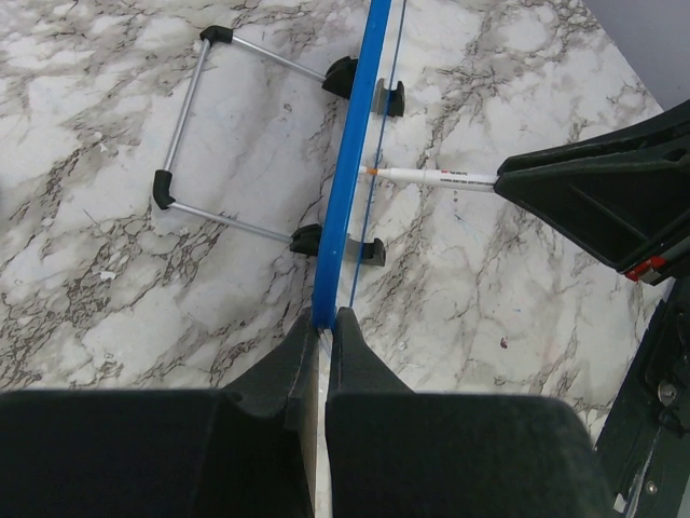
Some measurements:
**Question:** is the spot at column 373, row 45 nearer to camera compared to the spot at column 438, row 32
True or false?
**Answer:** True.

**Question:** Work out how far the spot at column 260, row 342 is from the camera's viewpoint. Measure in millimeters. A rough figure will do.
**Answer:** Roughly 293 millimeters.

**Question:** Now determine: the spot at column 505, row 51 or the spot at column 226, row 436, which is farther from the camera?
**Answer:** The spot at column 505, row 51, I'd say.

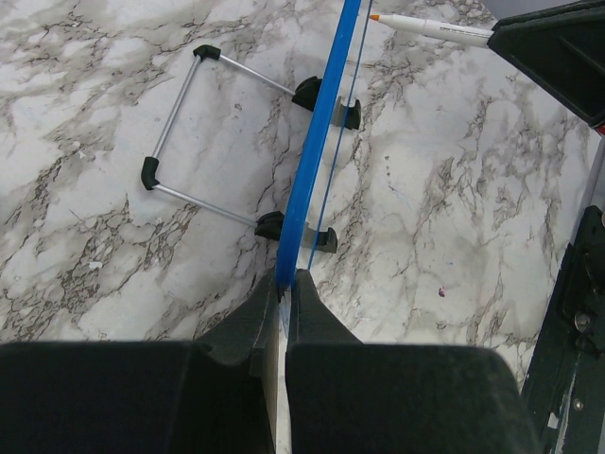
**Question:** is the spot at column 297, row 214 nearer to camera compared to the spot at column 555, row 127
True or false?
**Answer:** True.

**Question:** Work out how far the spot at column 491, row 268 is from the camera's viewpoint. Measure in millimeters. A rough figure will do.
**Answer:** Roughly 424 millimeters.

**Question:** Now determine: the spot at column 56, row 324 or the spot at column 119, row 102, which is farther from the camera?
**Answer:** The spot at column 119, row 102, I'd say.

